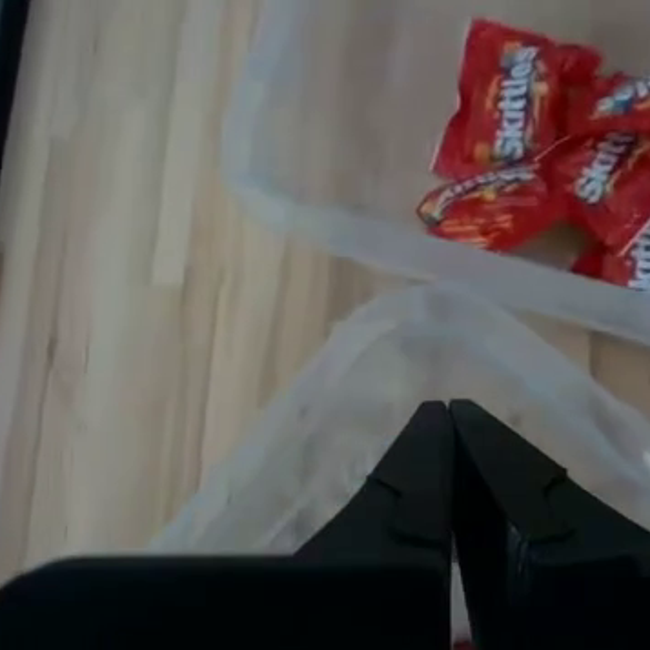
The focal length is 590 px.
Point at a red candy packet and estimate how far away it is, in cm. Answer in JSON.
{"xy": [519, 68], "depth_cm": 28.8}
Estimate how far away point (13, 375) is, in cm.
37.1
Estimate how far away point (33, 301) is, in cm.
37.7
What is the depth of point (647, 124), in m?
0.258
